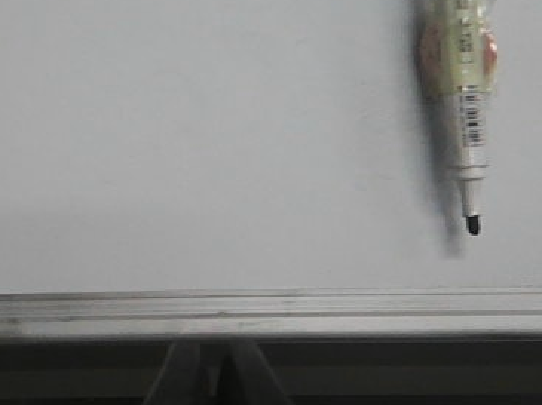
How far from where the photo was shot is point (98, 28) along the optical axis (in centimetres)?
30.1

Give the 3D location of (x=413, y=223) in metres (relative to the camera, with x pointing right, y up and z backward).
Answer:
(0.058, -0.008, -0.305)

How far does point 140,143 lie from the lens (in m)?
0.298

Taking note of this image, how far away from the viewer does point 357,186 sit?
30.4cm

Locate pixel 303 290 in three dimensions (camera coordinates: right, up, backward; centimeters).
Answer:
(1.3, -3.5, -29.8)

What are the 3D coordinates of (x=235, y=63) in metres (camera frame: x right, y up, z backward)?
(-0.015, 0.059, -0.305)

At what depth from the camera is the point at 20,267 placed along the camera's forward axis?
0.949 feet

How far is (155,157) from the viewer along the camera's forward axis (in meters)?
0.298

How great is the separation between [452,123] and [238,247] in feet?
0.317

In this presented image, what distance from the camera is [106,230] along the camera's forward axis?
11.57 inches

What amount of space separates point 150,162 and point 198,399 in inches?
8.40

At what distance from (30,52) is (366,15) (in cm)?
14.2

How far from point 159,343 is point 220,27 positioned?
0.133 metres

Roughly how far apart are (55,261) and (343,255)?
117 mm

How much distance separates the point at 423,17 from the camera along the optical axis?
0.313m

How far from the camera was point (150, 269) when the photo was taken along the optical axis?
29.4 centimetres

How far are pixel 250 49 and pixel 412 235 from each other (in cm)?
10.2

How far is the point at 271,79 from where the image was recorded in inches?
12.03
